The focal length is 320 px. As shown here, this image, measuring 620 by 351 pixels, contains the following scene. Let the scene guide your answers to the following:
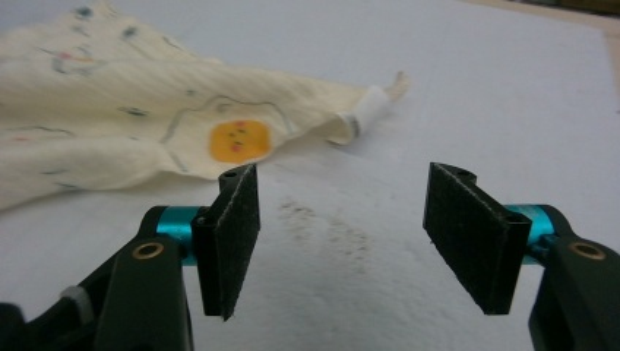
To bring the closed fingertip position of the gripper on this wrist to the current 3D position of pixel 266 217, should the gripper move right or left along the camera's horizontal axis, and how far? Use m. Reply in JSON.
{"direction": "left", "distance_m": 0.030}

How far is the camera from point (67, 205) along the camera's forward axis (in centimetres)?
16.3

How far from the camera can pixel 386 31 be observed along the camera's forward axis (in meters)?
0.274

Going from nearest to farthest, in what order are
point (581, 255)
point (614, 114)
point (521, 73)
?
point (581, 255), point (614, 114), point (521, 73)

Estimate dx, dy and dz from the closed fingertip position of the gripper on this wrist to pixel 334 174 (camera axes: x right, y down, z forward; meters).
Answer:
(0.005, -0.007, 0.064)

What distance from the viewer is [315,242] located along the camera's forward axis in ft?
0.493

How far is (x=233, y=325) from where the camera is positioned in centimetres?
12.7

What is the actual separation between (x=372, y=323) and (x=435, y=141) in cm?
11.5

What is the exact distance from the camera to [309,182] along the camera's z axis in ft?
0.566

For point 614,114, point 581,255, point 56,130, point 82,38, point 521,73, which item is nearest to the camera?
point 581,255

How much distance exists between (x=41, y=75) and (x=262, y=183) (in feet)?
0.444

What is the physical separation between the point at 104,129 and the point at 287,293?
14.4 centimetres

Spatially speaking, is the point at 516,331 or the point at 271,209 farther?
the point at 271,209

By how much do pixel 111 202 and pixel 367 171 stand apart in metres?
0.137

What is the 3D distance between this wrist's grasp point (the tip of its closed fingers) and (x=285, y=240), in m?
0.050

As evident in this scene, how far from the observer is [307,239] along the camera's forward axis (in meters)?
0.151

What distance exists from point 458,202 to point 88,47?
30.4 centimetres

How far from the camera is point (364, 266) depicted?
0.143 meters

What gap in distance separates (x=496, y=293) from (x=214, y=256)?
6.0cm

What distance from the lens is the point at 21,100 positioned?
0.176 m

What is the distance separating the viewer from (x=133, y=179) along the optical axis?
167 mm

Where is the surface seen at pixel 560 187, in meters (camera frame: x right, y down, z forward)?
(0.136, 0.007, 0.170)

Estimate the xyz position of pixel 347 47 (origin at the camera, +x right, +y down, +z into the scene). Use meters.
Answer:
(0.031, -0.103, 0.258)

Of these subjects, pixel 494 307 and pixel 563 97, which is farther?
pixel 563 97

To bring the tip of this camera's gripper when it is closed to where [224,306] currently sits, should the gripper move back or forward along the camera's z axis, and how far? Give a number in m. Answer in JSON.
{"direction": "back", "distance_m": 0.045}

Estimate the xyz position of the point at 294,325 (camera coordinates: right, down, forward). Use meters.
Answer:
(-0.006, 0.061, 0.128)

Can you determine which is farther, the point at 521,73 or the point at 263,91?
the point at 521,73
